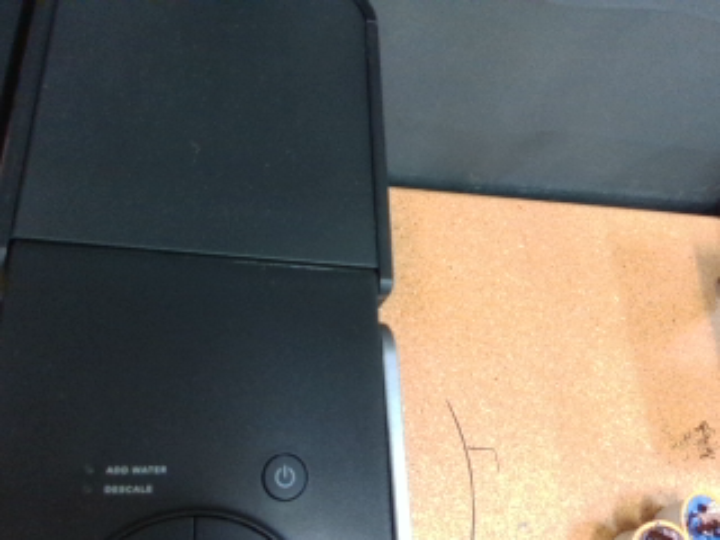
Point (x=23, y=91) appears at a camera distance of 215 mm.
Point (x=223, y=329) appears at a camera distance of 202 mm.
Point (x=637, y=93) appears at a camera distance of 583 mm.
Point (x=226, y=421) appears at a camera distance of 191 mm.
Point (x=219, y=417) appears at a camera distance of 191 mm.
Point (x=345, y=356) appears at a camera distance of 210 mm.
